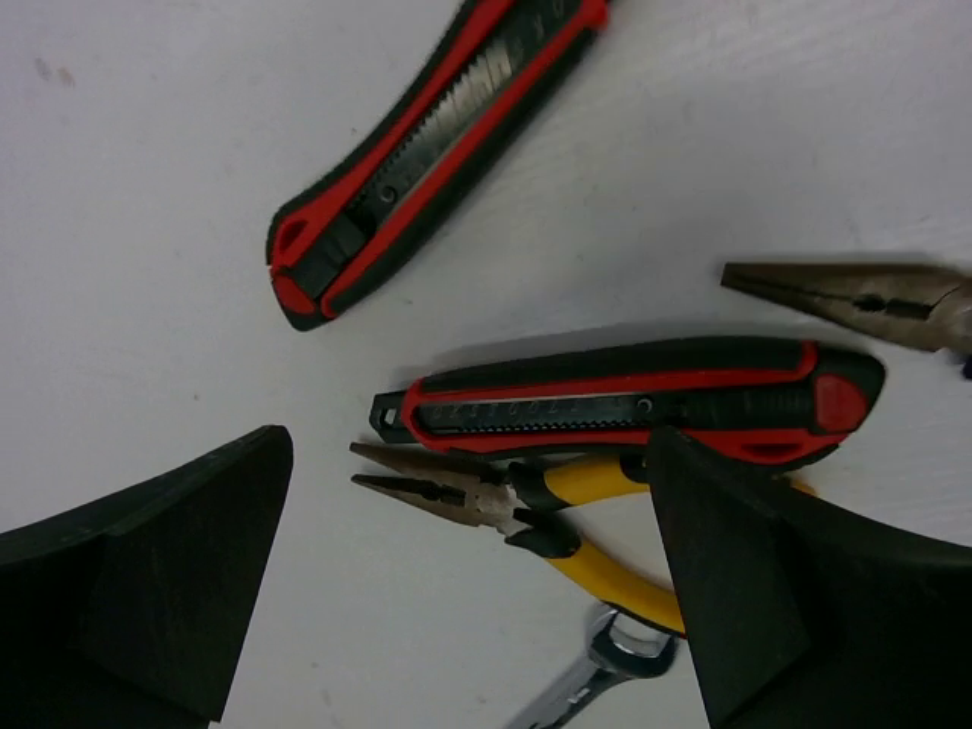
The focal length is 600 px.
[request] Going by the image alone, is the silver wrench at pixel <615, 656> on the right or the left of the curved red-black handle at pixel <331, 254>?
[reply] right
[request] can you tell me if the curved red-black handle at pixel <331, 254> is down or up from the silver wrench at pixel <615, 656> in the picture?
[reply] up
[request] gripper goes 40 mm forward, fingertips short of the curved red-black handle at pixel <331, 254>? Answer yes or no.
[reply] Yes.
